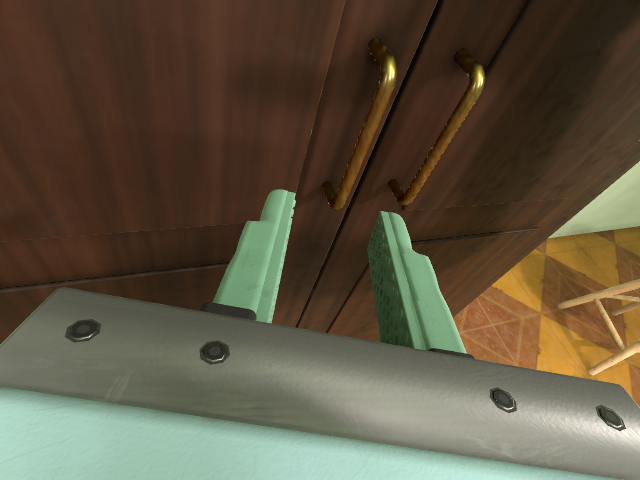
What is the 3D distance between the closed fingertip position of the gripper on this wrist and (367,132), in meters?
0.163

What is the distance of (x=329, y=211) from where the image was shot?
430 millimetres

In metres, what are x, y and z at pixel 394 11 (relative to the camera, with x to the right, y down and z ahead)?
(0.054, -0.166, 0.258)

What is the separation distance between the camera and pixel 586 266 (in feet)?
6.270

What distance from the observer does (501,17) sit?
28.7 centimetres

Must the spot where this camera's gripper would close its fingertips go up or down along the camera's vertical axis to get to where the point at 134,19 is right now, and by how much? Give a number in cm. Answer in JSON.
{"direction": "up", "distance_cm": 12.3}

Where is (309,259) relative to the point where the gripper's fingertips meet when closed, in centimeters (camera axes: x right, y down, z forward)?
(-2.1, 3.6, 35.5)

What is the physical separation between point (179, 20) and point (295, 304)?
1.544 ft

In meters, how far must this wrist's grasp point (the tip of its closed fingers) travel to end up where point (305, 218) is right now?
0.276

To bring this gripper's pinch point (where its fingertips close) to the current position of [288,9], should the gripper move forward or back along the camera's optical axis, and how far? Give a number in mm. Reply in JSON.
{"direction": "forward", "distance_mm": 79}

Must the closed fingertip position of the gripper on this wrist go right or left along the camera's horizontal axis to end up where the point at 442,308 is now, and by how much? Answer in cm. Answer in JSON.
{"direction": "right", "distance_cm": 2.9}

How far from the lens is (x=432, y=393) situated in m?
0.060

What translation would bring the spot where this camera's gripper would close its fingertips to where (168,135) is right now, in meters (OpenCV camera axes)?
(-0.124, -0.074, 0.126)

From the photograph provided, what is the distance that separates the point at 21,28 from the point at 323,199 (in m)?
0.279

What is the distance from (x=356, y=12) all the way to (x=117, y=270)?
1.165 feet

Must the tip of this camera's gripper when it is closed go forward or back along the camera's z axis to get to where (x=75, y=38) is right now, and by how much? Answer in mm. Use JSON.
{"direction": "forward", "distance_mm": 58}

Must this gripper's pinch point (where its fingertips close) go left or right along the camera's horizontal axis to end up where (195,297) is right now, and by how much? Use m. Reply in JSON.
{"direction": "left", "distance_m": 0.176}

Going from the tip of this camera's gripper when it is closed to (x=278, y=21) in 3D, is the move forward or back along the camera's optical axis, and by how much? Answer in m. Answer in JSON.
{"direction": "forward", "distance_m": 0.083}

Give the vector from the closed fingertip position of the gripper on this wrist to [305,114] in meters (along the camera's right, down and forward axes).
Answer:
(-0.018, -0.098, 0.148)

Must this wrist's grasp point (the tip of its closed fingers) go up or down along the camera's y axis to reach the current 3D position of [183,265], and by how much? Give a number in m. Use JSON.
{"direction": "down", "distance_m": 0.039}
